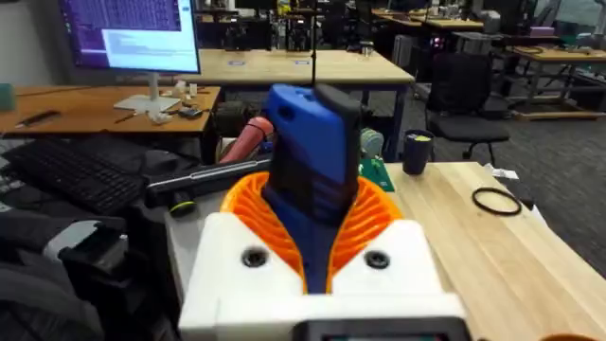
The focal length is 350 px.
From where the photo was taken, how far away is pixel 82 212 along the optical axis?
80.6 centimetres

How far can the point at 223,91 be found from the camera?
1915mm
